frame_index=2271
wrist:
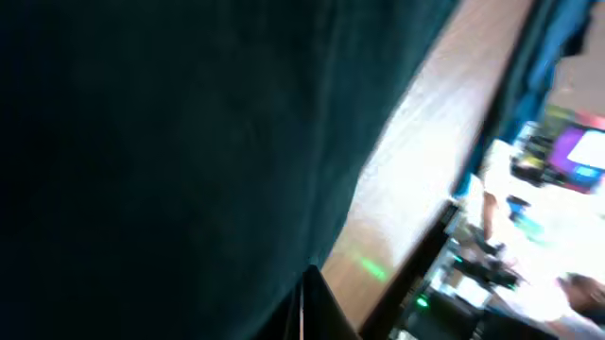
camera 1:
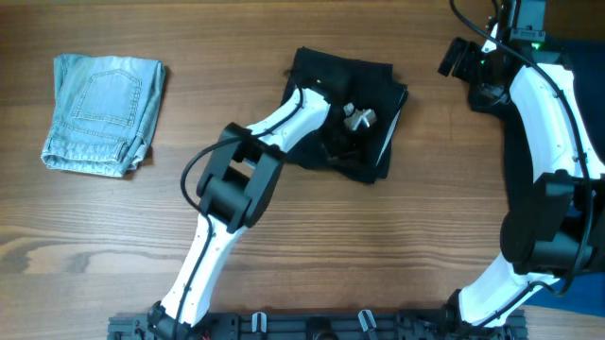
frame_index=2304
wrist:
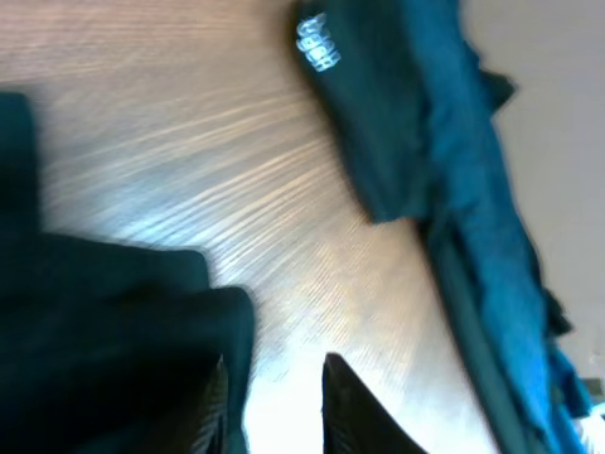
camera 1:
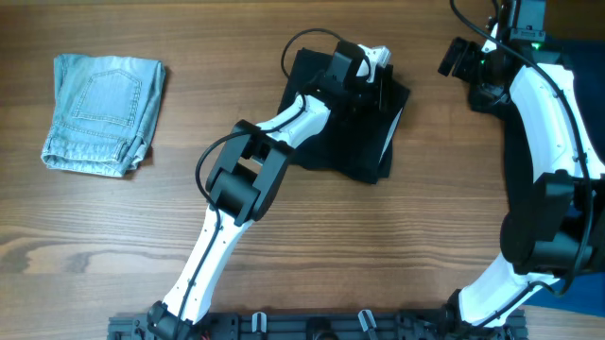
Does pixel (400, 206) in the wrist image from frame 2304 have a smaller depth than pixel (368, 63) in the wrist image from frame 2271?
no
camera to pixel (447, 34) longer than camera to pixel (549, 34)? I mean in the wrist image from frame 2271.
no
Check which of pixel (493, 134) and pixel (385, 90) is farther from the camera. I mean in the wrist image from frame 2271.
pixel (493, 134)
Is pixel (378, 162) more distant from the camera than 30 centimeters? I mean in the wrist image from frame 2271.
no
